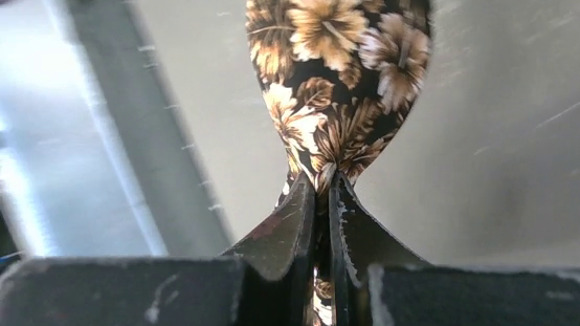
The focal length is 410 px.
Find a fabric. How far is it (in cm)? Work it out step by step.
Position in the image: (338, 5)
Endpoints: (248, 37), (429, 37)
Size in pixels = 429 - 248 = 181 px
Physical size ≈ 6.0 cm
Distance from the camera = focal length × physical size / size in pixels = 410 × 6.0 / 181 = 13.6 cm
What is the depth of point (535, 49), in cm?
17.7
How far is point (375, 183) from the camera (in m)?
0.25
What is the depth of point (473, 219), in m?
0.21
